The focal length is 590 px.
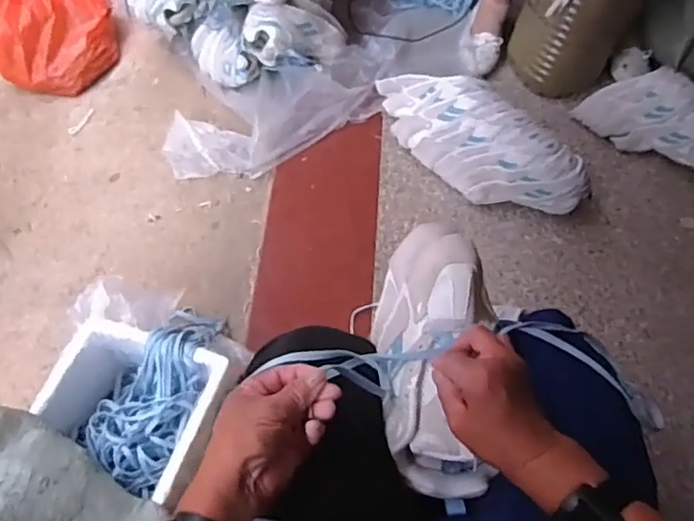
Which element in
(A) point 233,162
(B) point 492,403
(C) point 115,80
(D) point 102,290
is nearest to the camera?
(B) point 492,403

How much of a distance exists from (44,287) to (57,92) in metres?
0.514

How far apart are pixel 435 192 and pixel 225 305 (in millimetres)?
463

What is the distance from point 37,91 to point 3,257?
43.2 centimetres

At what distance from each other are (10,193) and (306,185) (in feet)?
2.080

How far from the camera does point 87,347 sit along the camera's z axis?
0.883 meters

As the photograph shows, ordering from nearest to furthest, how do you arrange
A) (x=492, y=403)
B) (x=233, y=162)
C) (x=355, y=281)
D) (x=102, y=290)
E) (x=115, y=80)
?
(x=492, y=403) → (x=102, y=290) → (x=355, y=281) → (x=233, y=162) → (x=115, y=80)

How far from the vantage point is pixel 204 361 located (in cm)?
83.4

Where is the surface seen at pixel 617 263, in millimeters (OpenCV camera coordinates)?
(500, 6, 1110)

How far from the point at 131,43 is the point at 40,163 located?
15.72 inches

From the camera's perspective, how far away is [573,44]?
126.2 centimetres

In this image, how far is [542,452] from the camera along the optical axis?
1.436 feet

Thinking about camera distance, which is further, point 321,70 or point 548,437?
point 321,70

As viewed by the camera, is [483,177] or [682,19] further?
[682,19]

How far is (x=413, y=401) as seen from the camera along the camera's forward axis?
0.508m

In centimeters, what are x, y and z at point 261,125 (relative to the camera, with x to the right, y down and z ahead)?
(-17.8, -28.1, 124.1)

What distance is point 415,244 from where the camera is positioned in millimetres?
605

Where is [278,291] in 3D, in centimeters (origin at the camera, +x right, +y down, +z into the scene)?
(-12.3, 5.6, 105.7)

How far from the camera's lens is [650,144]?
1204 mm

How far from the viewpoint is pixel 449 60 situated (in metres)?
1.364

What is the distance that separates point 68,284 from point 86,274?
37 millimetres

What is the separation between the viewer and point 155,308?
939 mm

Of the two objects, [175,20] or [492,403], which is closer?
[492,403]
